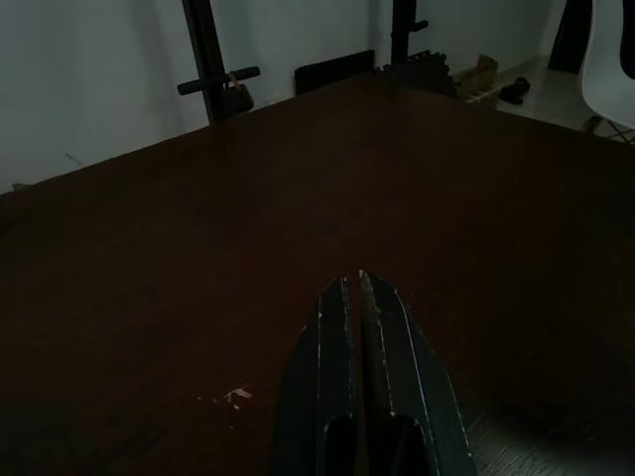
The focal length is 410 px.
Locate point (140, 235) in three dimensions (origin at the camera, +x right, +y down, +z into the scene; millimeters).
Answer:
(-159, -2, 360)

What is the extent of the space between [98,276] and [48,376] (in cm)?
9.2

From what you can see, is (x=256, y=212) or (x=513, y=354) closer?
(x=513, y=354)

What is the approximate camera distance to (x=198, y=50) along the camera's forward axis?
1053 millimetres

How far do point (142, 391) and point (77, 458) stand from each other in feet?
0.138

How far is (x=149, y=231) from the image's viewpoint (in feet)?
1.198

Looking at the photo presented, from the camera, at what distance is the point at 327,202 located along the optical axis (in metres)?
0.385

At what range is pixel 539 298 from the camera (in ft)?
0.877

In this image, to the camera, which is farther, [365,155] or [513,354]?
[365,155]

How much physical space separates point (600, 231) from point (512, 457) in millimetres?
220

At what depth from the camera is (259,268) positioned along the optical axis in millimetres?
314

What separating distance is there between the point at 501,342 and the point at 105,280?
0.289 metres

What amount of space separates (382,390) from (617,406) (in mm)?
208

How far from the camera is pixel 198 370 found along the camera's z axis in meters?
0.241

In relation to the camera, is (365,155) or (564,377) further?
(365,155)

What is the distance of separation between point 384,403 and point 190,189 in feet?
1.286

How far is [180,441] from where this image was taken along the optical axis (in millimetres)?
207

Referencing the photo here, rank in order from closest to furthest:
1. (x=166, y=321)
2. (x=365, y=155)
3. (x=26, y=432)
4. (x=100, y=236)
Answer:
(x=26, y=432) < (x=166, y=321) < (x=100, y=236) < (x=365, y=155)

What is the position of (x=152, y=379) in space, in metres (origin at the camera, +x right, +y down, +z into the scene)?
(-0.098, 0.085, 0.238)

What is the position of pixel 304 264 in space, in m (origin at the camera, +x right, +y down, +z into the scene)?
(-0.010, 0.021, 0.314)

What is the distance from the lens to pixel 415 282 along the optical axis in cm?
28.8

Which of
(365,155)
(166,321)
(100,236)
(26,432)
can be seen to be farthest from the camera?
(365,155)

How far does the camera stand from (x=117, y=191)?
42.9 cm
